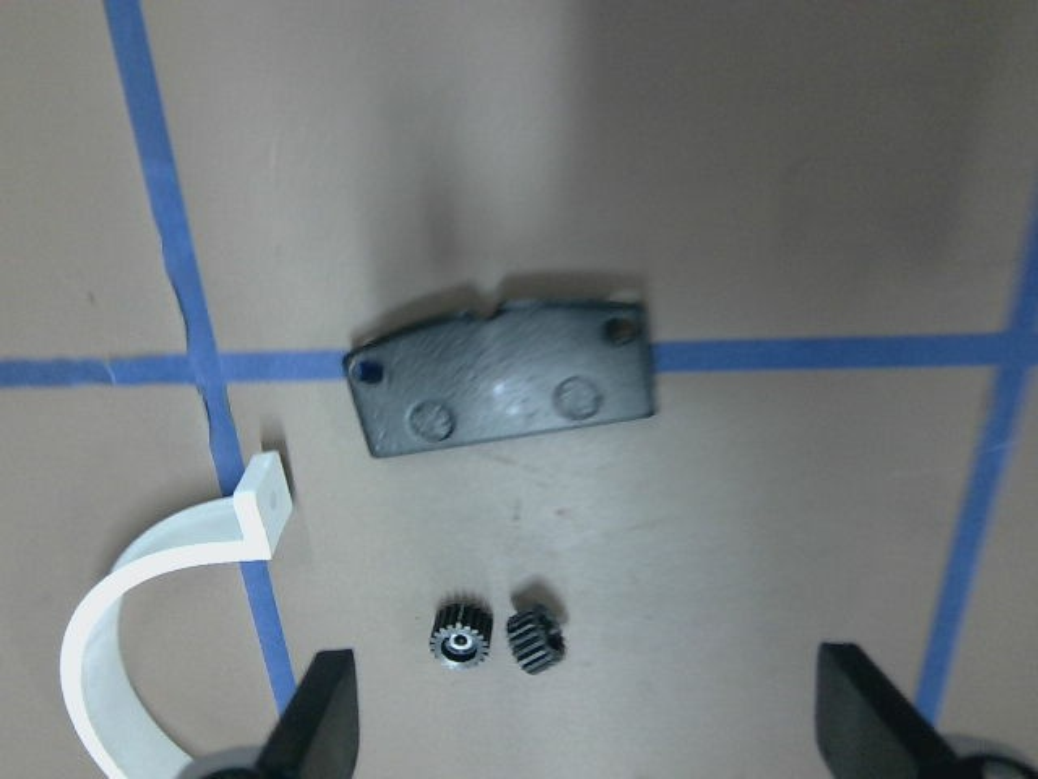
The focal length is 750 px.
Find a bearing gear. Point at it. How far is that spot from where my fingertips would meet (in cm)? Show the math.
Where the fingertips would meet: at (581, 662), depth ≈ 16.0 cm
Bearing gear: at (459, 640), depth ≈ 26.9 cm
Ahead = object depth - fingertip depth = 26.9 - 16.0 = 10.9 cm
Right of the fingertips ≈ -3.5 cm
Down from the fingertips ≈ 3.1 cm
Total distance = √(ahead² + right² + down²) = √(10.9² + (-3.5)² + 3.1²) = 11.9 cm
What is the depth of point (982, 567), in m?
0.248
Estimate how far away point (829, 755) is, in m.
0.140
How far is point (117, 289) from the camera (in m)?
0.226
